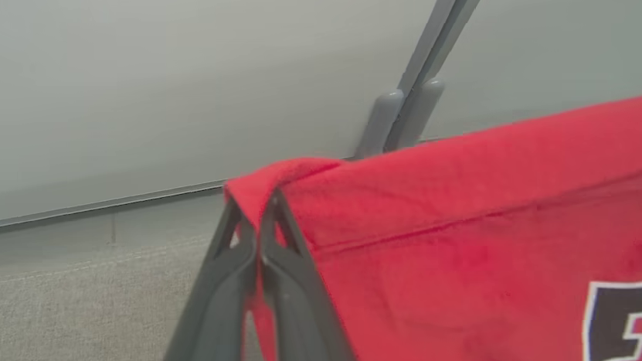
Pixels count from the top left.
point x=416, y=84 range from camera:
57.7 cm
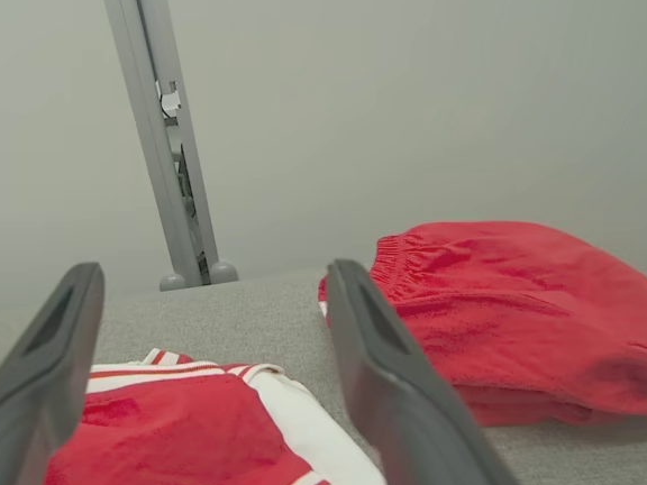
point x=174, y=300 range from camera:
46.0 cm
